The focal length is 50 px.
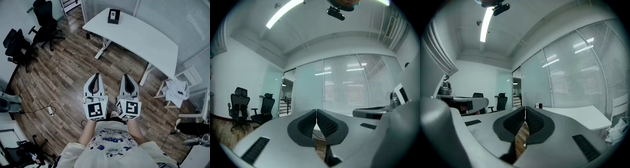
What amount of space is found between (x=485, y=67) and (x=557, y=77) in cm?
285.6

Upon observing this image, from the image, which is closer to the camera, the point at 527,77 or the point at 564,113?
the point at 564,113

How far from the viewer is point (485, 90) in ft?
5.970

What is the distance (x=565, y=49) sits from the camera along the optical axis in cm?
74.5

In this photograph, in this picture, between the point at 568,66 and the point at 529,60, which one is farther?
the point at 529,60

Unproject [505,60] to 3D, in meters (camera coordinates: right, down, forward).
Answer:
(-1.149, -1.324, 2.647)

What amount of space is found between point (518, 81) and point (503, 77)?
759 mm

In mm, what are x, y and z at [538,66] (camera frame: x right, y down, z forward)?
(376, -483, 1312)

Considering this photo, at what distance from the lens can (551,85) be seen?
1011 millimetres

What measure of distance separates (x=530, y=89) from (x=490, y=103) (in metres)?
1.854

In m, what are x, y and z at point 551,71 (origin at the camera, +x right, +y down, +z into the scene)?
(0.592, -0.272, 1.024)

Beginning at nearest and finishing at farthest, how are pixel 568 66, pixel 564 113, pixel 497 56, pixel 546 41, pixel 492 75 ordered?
pixel 564 113
pixel 568 66
pixel 546 41
pixel 492 75
pixel 497 56

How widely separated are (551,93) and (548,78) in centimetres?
34.2

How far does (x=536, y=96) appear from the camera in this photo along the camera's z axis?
1317mm

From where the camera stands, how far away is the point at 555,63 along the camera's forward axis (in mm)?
956

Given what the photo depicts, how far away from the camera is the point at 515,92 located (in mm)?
2574

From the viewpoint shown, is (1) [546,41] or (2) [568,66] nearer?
(2) [568,66]

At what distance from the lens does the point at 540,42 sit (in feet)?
4.097

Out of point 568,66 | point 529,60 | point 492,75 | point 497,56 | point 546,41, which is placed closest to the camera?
point 568,66

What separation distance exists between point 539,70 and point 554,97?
0.772 metres

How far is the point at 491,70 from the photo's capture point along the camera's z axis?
2.115m

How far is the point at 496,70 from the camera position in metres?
2.256

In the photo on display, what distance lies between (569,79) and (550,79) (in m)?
0.401
